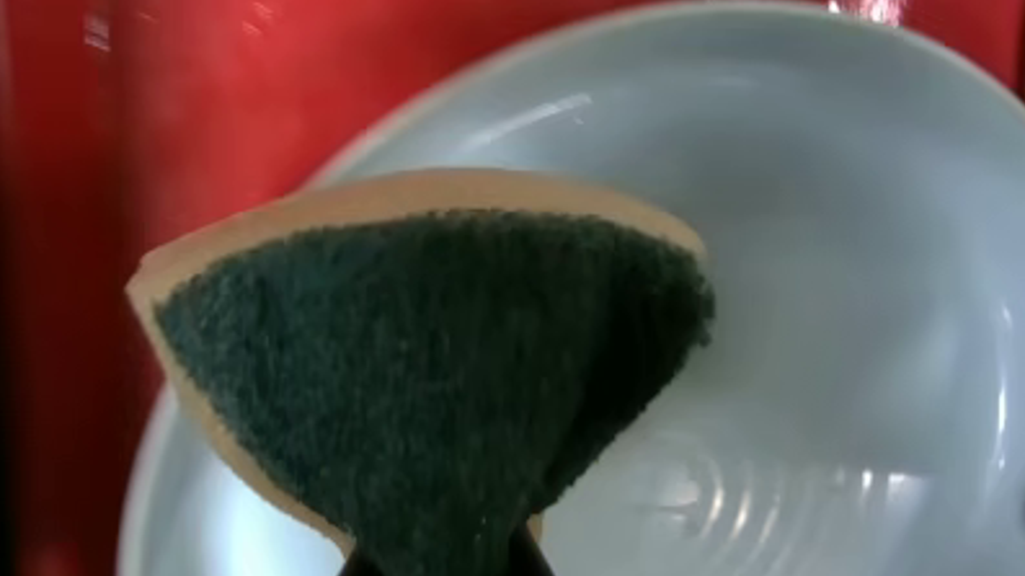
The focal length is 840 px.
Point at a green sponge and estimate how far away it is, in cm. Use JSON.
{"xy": [429, 352], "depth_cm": 7.6}
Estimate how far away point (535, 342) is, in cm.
7.8
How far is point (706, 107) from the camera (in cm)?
13.9
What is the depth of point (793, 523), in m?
0.178
